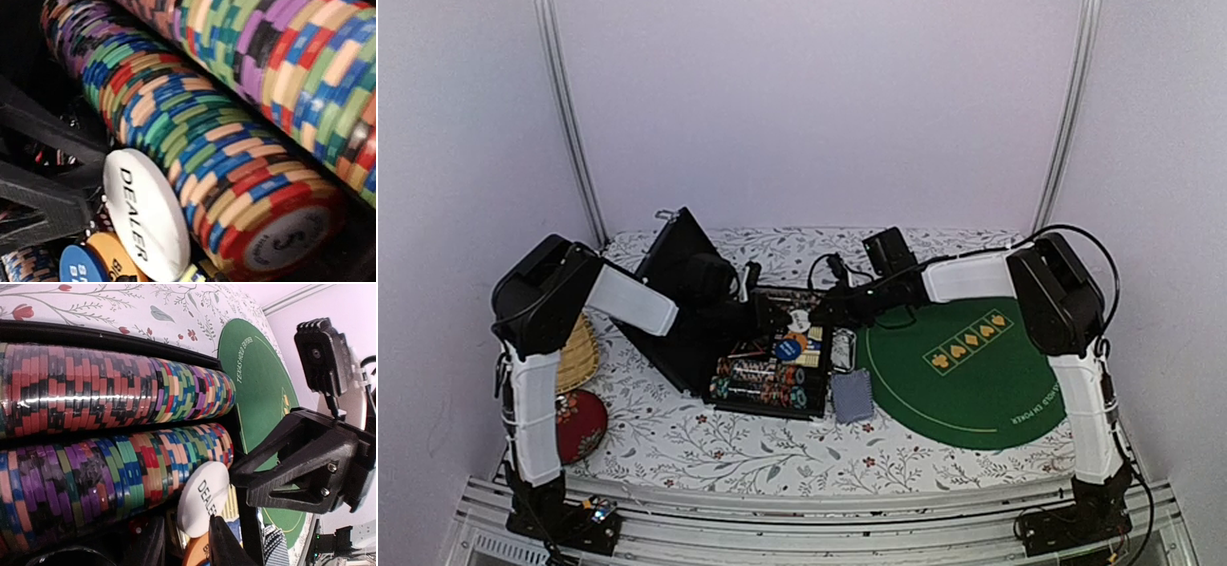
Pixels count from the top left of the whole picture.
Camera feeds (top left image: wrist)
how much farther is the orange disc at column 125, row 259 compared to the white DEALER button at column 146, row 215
24 mm.

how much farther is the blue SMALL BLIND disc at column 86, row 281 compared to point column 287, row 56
74 mm.

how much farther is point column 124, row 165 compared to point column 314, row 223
22 mm.

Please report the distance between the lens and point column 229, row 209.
89 mm.

